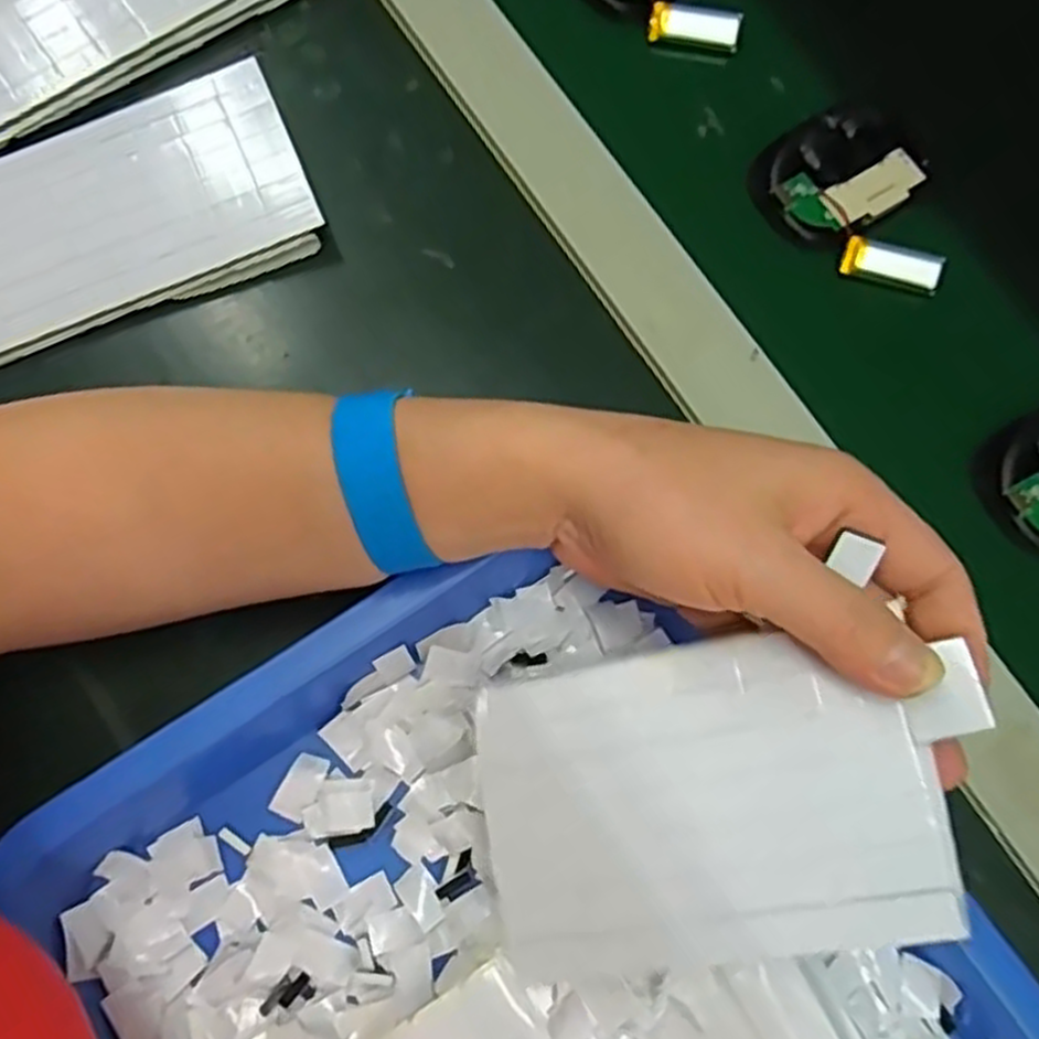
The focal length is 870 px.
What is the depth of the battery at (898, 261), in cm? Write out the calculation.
Edges: (842, 253), (942, 275)
Actual span: about 4.4 cm
Apparent span = sqrt((942 - 842)^2 + (275 - 253)^2) = 102 px
Distance from the camera = focal length * actual span / apparent span = 870 * 4.4 / 102 = 37.5 cm
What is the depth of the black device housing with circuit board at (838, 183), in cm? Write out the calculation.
Edges: (768, 220), (903, 131)
Actual span: about 7.1 cm
Apparent span = sqrt((903 - 768)^2 + (220 - 131)^2) = 162 px
Distance from the camera = focal length * actual span / apparent span = 870 * 7.1 / 162 = 38.1 cm
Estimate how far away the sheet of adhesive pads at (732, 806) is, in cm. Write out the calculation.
Edges: (476, 776), (992, 724)
Actual span: about 14.9 cm
Apparent span = sqrt((992 - 476)^2 + (776 - 724)^2) = 519 px
Distance from the camera = focal length * actual span / apparent span = 870 * 14.9 / 519 = 25.0 cm
